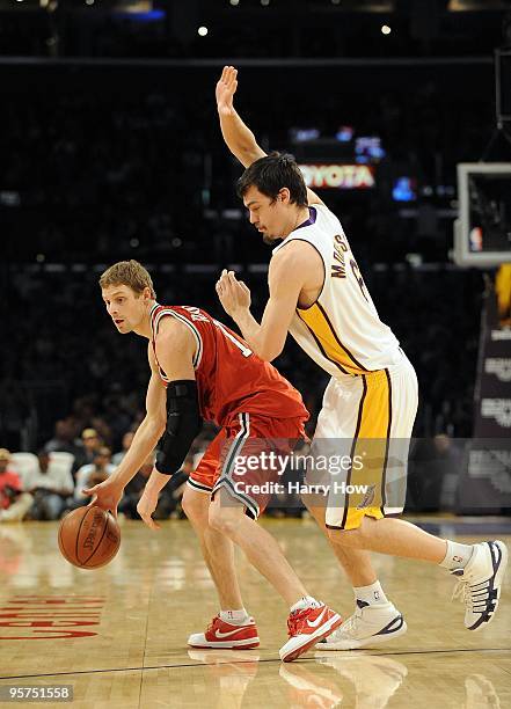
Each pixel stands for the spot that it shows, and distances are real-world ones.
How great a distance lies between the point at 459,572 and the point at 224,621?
1.09 meters

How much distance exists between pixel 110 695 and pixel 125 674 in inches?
15.5

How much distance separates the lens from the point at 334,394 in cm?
471

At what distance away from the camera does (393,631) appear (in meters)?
4.79

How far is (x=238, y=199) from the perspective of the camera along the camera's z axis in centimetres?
2030

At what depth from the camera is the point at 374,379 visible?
4574mm

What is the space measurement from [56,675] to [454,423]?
46.6 feet

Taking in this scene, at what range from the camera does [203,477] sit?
4965 mm

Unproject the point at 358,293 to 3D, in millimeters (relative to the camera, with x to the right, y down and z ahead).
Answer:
(432, -255, 4578)

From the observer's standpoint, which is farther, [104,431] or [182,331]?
[104,431]

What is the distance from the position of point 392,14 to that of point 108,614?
1458cm

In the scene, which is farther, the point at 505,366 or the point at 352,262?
the point at 505,366

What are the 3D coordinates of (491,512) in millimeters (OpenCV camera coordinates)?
(2820, 1887, 13039)

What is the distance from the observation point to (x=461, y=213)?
1171 centimetres

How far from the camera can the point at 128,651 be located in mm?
4688

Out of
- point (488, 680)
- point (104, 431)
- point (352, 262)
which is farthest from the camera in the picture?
point (104, 431)

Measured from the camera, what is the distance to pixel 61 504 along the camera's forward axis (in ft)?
45.2

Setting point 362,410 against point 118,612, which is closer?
point 362,410

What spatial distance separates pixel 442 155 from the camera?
68.3ft

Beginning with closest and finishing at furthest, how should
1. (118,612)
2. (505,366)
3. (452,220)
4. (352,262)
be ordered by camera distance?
(352,262), (118,612), (505,366), (452,220)

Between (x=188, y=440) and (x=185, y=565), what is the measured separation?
3.98 meters

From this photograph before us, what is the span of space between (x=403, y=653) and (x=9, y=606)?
8.42ft

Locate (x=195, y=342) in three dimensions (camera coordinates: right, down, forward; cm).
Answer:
(-27, -5, 486)
